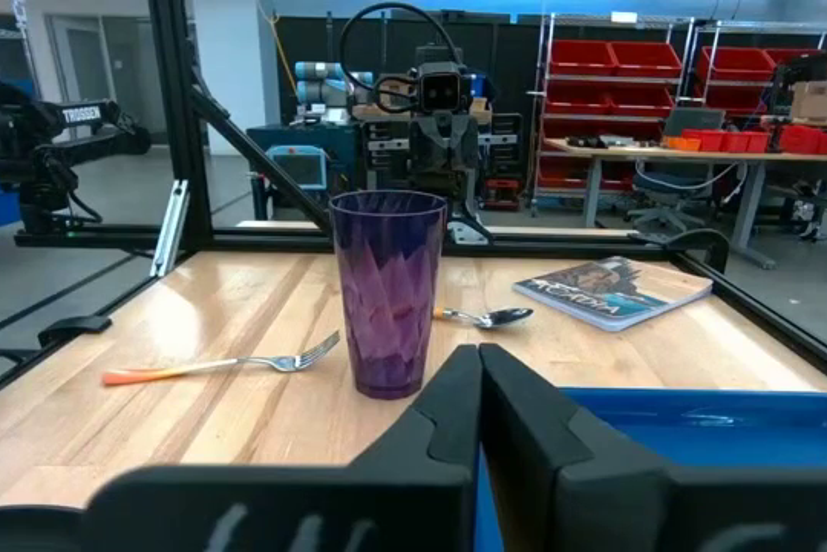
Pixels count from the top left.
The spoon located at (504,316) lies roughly 42 centimeters from the fingertips.
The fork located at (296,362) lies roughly 37 centimeters from the fingertips.
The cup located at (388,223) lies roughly 24 centimeters from the fingertips.
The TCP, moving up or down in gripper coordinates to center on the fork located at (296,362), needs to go 17 centimeters down.
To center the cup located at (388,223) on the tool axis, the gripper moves 4 centimeters left and 3 centimeters down.
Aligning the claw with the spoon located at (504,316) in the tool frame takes 7 centimeters right and 17 centimeters down.
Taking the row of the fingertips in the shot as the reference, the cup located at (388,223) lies above it.
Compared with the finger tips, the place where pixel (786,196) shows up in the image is higher.
